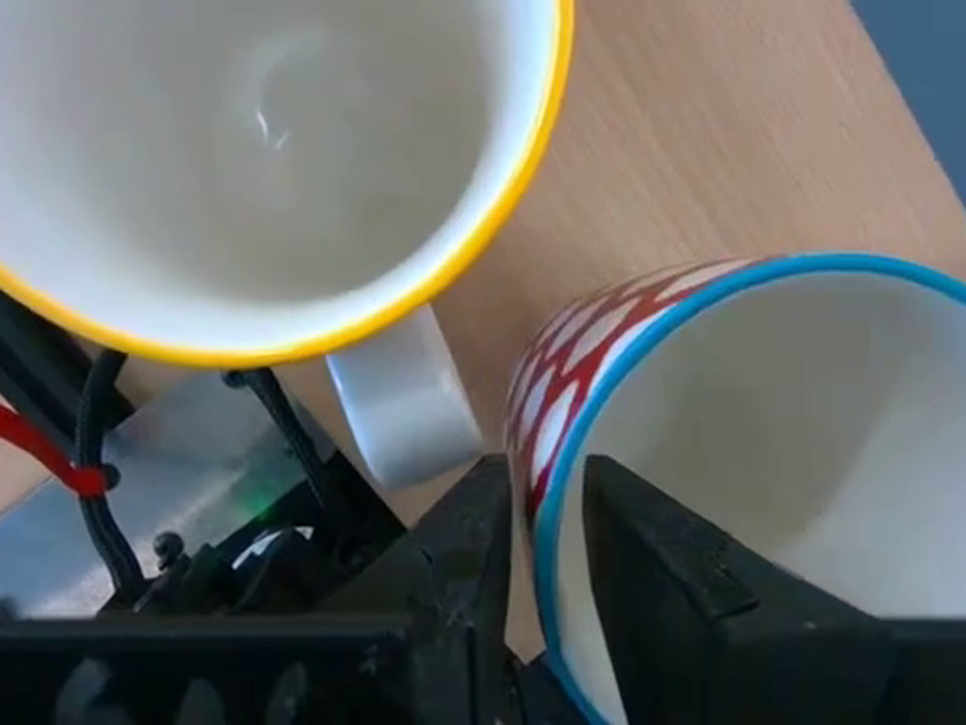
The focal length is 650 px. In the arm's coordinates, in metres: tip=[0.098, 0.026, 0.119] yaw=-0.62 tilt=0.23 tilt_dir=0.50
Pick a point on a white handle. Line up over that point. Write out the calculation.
White handle: at (405, 401)
Going straight down, the gripper lands at: (492, 391)
Error right in the picture ~ -0.024 m
Error up in the picture ~ 0.011 m
Picture right, in the arm's axes = (cos(yaw), sin(yaw)) = (cos(-0.62), sin(-0.62)) = (0.814, -0.581)
Picture up, in the arm's axes = (-sin(yaw), cos(yaw)) = (0.581, 0.814)
Move = error right * picture right + error up * picture up = -0.024 * (0.814, -0.581) + 0.011 * (0.581, 0.814) = (-0.013, 0.023) m
Target = tip + move = (0.098, 0.026) + (-0.013, 0.023) = (0.085, 0.049) m
Length of the move = sqrt((-0.013)**2 + 0.023**2) = 0.026 m
Lined up before moving (within 0.02 m)? 0.026 >= 0.02, so no
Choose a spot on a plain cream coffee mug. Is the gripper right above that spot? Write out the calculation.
Plain cream coffee mug: at (318, 202)
Going straight down, the gripper lands at: (492, 391)
Error right in the picture ~ -0.049 m
Error up in the picture ~ 0.055 m
Picture right, in the arm's axes = (cos(yaw), sin(yaw)) = (cos(-0.62), sin(-0.62)) = (0.814, -0.581)
Picture up, in the arm's axes = (-sin(yaw), cos(yaw)) = (0.581, 0.814)
Move = error right * picture right + error up * picture up = -0.049 * (0.814, -0.581) + 0.055 * (0.581, 0.814) = (-0.008, 0.073) m
Target = tip + move = (0.098, 0.026) + (-0.008, 0.073) = (0.090, 0.099) m
Length of the move = sqrt((-0.008)**2 + 0.073**2) = 0.073 m
Lined up (within 0.02 m)? 0.073 >= 0.02, so no
